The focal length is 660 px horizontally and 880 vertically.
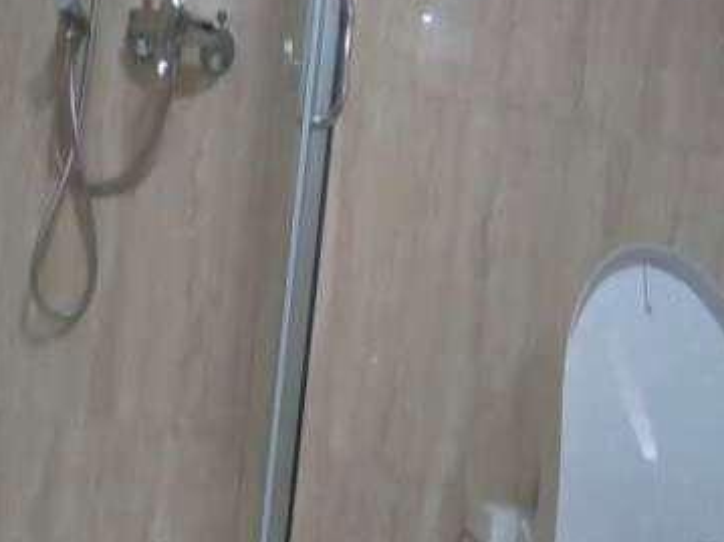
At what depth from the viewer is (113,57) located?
4.273 ft

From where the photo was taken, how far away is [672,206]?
1531 millimetres

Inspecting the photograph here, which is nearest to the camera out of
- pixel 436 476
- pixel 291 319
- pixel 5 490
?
pixel 291 319

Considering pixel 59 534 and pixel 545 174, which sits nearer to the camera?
pixel 59 534

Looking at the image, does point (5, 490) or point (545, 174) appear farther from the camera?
point (545, 174)

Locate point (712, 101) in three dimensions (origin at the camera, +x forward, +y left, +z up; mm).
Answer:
(1561, -761, 271)

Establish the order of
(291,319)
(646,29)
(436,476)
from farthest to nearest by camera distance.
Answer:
(646,29) → (436,476) → (291,319)

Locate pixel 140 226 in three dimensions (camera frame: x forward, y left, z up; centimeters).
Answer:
(129.2, 44.1, 6.8)

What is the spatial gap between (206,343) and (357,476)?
1.222 ft

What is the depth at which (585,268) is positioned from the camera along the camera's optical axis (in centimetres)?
147.7

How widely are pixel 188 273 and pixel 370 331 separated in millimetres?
382

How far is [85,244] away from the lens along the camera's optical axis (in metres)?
1.27

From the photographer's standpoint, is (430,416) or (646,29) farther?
(646,29)

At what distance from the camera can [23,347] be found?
1.23 m

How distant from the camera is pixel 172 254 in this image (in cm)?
130.1

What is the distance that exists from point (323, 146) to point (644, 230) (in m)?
0.86

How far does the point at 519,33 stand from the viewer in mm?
1479

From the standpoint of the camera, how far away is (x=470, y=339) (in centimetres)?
141.8

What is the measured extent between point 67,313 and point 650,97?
1.28 meters

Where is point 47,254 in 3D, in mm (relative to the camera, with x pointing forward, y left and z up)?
(1250, 617, 27)

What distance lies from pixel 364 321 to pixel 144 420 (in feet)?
1.55

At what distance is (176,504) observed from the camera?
1.27 m

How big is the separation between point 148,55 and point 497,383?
0.88 metres
